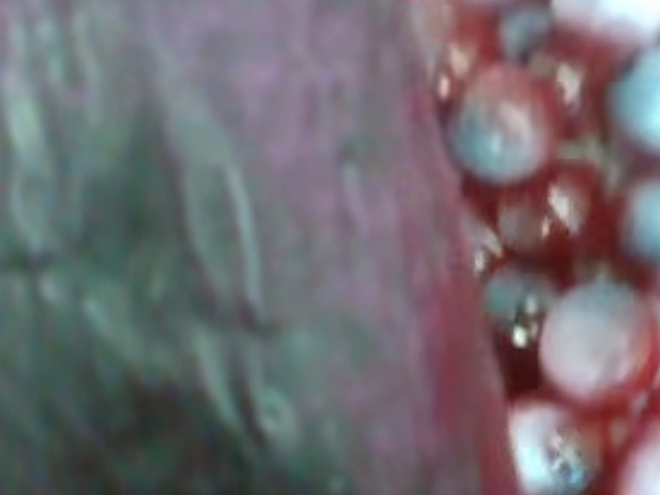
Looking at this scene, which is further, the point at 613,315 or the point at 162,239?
the point at 613,315

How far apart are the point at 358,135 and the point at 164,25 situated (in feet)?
0.04

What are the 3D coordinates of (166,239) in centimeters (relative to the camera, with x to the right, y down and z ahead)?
(-0.9, 0.0, 8.5)

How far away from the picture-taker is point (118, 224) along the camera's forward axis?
0.280 ft

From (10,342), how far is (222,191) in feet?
0.05

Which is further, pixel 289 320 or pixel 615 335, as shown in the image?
pixel 615 335

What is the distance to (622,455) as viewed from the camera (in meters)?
0.20

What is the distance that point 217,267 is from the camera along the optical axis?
0.09 meters

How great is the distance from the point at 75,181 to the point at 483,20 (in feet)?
0.50

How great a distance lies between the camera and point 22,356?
8.7 centimetres

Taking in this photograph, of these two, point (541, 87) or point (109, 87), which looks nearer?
point (109, 87)

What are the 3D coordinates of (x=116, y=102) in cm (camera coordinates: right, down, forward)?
(-1.2, -0.8, 8.4)

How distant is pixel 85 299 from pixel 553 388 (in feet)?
0.42

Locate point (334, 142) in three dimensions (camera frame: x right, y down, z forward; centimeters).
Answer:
(0.0, -0.6, 8.8)

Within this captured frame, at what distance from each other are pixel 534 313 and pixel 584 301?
1.8 cm

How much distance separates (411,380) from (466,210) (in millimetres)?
140

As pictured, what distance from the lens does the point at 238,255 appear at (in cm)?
8.6

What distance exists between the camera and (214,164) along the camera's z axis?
8.5 cm

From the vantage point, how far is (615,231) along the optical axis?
217 mm

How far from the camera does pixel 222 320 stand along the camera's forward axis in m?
0.09

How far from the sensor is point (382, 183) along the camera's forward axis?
0.295ft
